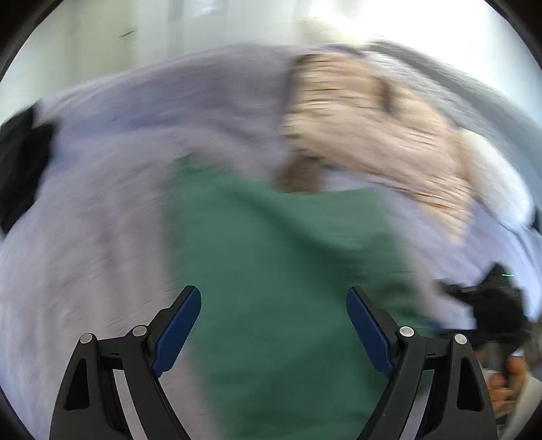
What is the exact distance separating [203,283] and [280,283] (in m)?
0.088

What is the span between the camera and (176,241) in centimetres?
24.1

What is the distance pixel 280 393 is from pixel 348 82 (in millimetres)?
575

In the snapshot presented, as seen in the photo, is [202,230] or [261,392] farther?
[202,230]

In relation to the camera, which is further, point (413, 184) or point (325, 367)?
point (413, 184)

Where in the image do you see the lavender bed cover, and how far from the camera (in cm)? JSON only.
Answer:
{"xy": [102, 203], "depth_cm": 24.6}

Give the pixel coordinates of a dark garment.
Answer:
(20, 162)

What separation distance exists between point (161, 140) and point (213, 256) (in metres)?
0.267

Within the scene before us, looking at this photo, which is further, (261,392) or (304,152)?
(304,152)

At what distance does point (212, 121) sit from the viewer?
0.387 metres

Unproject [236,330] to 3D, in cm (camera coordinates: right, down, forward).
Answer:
(-3.6, 10.4, 19.9)

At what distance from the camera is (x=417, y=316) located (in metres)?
0.212

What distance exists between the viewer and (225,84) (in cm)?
41.7

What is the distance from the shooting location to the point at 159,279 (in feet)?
0.692

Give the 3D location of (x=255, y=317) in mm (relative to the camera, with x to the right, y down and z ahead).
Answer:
(-16, 92, 210)

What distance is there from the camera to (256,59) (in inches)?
17.25

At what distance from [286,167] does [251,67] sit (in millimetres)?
348

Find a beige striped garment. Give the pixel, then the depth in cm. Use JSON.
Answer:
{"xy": [373, 129], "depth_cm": 36.7}

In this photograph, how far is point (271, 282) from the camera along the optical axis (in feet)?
0.767

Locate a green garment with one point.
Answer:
(288, 271)

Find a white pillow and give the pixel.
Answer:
(491, 159)

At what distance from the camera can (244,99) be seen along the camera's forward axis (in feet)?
1.416
